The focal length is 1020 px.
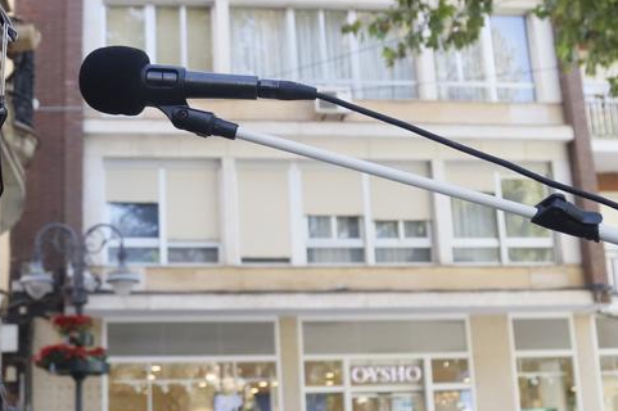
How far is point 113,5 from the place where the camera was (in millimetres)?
20255

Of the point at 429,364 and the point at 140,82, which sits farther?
the point at 429,364

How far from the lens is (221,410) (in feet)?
62.5

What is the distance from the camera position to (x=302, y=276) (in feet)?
64.2

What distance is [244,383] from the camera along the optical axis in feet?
63.3

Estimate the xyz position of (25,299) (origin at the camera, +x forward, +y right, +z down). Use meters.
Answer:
(17.00, -4.86, 1.62)

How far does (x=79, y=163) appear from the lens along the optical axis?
18.8m

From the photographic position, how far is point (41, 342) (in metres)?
18.3

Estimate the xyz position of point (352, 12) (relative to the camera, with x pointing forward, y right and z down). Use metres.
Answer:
(21.22, 0.84, -3.94)

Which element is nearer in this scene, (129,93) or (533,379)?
(129,93)

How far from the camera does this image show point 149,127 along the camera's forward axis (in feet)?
62.9

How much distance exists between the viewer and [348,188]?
2017 centimetres

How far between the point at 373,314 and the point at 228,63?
563 cm

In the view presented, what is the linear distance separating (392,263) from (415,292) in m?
0.70

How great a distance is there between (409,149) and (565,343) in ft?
16.4

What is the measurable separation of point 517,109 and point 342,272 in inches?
201

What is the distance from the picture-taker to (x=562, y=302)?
2049 centimetres

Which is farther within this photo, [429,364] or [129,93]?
[429,364]

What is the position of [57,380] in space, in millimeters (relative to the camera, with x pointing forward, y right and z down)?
(18517, -4682, 3276)

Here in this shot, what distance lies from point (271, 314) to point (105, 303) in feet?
10.5

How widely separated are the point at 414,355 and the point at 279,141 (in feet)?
58.7
